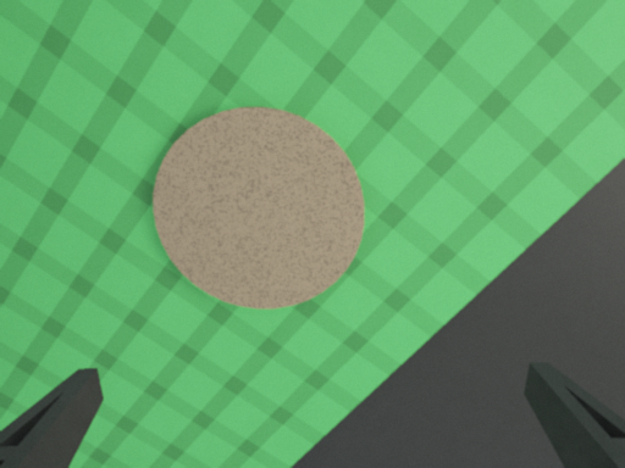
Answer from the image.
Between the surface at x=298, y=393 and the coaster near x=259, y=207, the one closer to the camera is the coaster near x=259, y=207.
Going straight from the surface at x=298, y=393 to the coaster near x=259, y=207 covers eleven centimetres.
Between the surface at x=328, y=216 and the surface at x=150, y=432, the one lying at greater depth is the surface at x=150, y=432.
